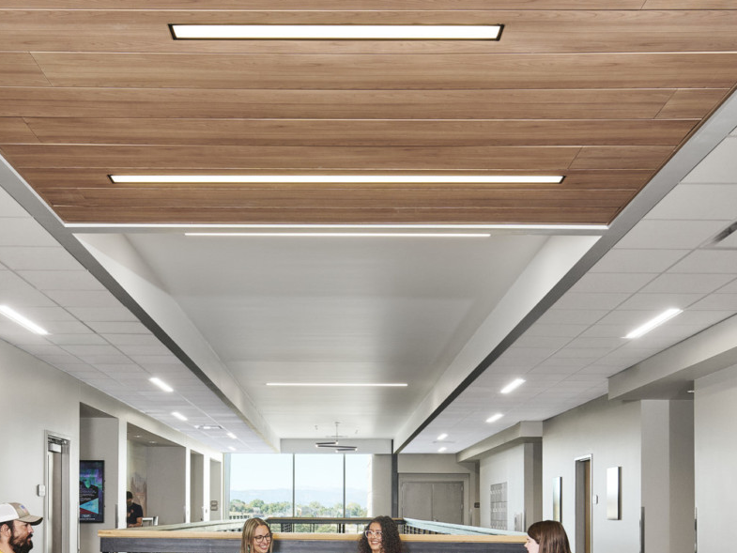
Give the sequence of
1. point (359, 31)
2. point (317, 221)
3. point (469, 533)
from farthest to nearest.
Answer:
point (469, 533), point (317, 221), point (359, 31)

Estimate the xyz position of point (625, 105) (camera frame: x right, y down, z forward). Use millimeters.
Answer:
(1142, -757, 5180)

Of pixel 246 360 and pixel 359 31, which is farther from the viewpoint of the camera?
pixel 246 360

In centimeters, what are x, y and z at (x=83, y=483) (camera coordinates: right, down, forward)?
(-454, 328, 1797)

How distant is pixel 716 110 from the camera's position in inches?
205

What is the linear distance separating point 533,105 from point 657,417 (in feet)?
34.1

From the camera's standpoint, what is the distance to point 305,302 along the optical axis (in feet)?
38.9

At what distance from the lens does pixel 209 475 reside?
32957mm

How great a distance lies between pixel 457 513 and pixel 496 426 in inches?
558

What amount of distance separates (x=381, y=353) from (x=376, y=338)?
1.30 m

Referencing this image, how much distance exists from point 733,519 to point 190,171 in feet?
24.6

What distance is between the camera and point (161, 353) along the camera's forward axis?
39.9ft

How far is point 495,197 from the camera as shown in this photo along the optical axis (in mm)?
6750

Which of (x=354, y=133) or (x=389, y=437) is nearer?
(x=354, y=133)

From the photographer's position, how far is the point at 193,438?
26645 mm

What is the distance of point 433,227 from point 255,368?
10.0 metres

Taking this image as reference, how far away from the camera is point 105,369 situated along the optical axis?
44.9 feet

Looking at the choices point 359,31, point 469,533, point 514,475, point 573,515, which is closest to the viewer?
point 359,31

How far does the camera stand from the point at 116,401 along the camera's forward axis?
17858mm

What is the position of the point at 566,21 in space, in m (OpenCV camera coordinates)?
(0.73, -0.94, 4.29)

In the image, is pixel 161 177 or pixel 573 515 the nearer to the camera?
pixel 161 177

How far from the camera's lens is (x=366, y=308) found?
40.0 feet

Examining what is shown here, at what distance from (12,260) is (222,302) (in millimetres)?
4170
